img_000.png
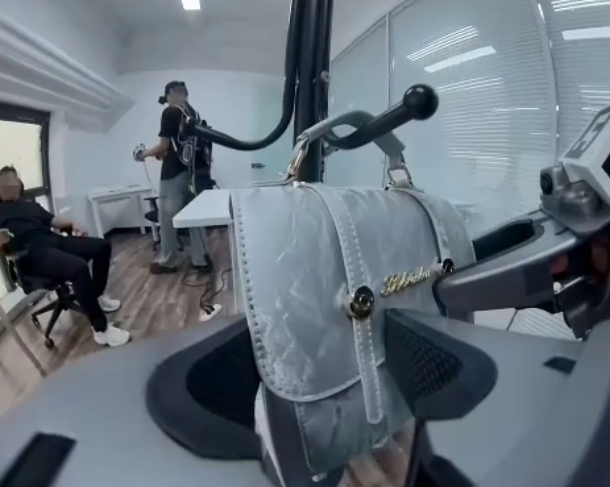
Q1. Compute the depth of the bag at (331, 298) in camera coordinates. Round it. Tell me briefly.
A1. Roughly 3 in from the viewpoint.

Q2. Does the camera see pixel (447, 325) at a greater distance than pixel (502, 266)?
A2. No.

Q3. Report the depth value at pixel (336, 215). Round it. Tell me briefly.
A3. It's about 4 in away.

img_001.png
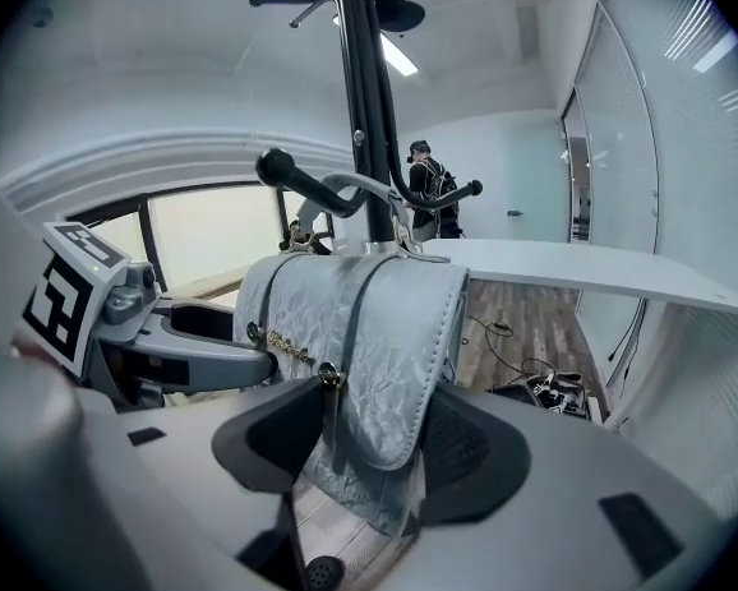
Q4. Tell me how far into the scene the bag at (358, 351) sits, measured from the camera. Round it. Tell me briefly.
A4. Around 3 in.

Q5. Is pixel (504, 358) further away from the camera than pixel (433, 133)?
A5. No.

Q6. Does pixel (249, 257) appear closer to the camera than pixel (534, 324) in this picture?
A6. No.

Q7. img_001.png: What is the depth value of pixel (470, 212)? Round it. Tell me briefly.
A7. The depth is 102 in.

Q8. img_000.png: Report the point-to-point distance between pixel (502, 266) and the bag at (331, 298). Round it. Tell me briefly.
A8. They're about 4 in apart.

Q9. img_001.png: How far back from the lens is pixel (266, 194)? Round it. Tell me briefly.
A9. The depth is 88 in.

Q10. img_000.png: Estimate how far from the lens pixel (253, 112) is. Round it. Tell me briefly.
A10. 103 in or so.

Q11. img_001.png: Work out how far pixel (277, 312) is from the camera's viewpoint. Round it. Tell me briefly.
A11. That's 5 in.

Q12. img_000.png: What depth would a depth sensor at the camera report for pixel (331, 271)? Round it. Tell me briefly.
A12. 3 in or so.

